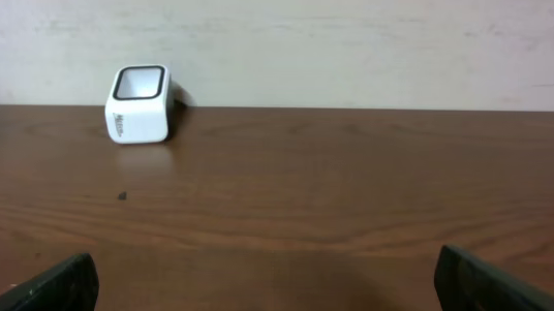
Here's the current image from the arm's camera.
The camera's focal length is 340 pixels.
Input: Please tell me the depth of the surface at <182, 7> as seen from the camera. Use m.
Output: 0.527 metres
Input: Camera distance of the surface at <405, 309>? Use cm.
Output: 26.7 centimetres
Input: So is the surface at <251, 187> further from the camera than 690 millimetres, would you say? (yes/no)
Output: no
